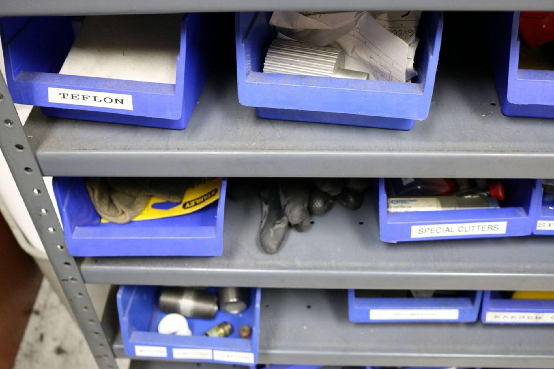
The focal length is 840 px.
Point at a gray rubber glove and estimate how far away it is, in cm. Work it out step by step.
Pixel: (272, 221)
Endpoints: (271, 187), (273, 253)
Size in pixels = √((273 − 271)² + (253 − 187)²) = 66 px
Physical size ≈ 8.5 cm
Distance from the camera = focal length × physical size / size in pixels = 840 × 8.5 / 66 = 108.2 cm
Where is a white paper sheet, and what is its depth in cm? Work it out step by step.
Pixel: (359, 39)
Endpoints: (272, 18), (414, 51)
Size in pixels = √((414 − 272)² + (51 − 18)²) = 146 px
Physical size ≈ 15.9 cm
Distance from the camera = focal length × physical size / size in pixels = 840 × 15.9 / 146 = 91.5 cm
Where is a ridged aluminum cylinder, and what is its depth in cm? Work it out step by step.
Pixel: (307, 60)
Endpoints: (266, 55), (368, 75)
Size in pixels = √((368 − 266)² + (75 − 55)²) = 104 px
Physical size ≈ 11.3 cm
Distance from the camera = focal length × physical size / size in pixels = 840 × 11.3 / 104 = 91.3 cm
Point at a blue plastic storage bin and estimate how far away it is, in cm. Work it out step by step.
Pixel: (333, 90)
Endpoints: (237, 75), (431, 92)
Size in pixels = √((431 − 237)² + (92 − 75)²) = 195 px
Physical size ≈ 20.3 cm
Distance from the camera = focal length × physical size / size in pixels = 840 × 20.3 / 195 = 87.4 cm
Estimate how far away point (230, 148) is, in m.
0.899
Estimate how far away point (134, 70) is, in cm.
91.7
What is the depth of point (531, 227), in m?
1.008
